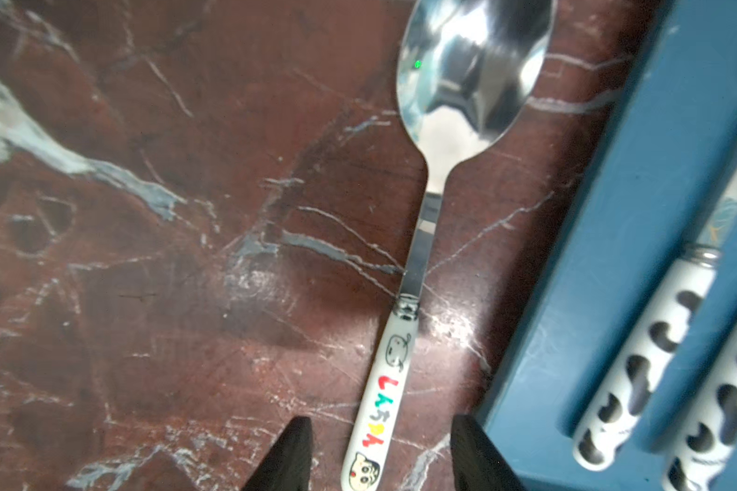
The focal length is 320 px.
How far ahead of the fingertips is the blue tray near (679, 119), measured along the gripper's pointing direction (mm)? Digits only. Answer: 36
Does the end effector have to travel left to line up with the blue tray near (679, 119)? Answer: No.
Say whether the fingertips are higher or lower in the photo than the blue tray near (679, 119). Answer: Lower.
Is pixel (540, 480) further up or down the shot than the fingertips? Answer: Down.
